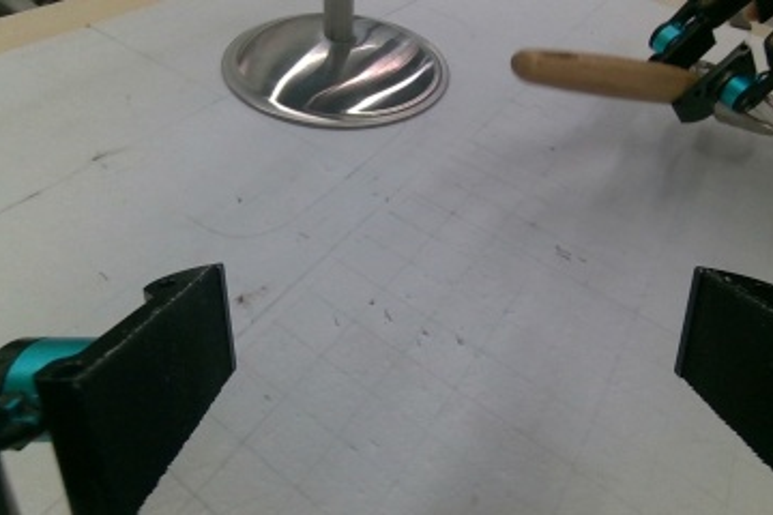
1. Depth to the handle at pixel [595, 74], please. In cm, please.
22.3 centimeters
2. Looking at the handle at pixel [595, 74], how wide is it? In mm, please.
17 millimeters
